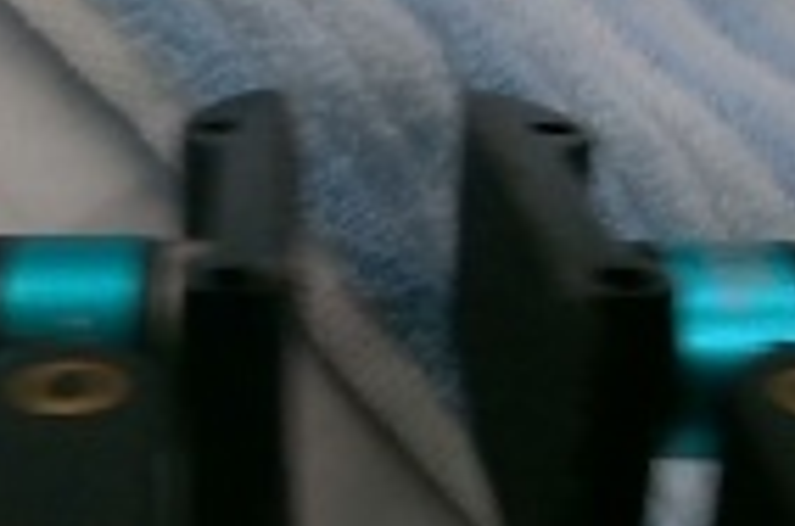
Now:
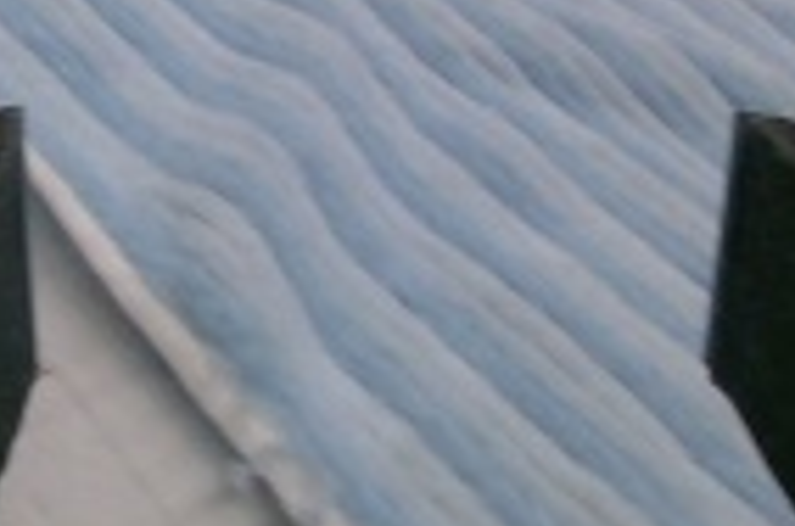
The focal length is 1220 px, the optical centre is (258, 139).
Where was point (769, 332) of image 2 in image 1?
on the gripper
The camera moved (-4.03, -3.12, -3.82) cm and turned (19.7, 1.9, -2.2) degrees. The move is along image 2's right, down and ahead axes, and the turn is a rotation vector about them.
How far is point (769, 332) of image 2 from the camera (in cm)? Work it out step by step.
Same point in image 1: it moves with the camera, so can't triangulate
Estimated depth ≈ 9.6 cm
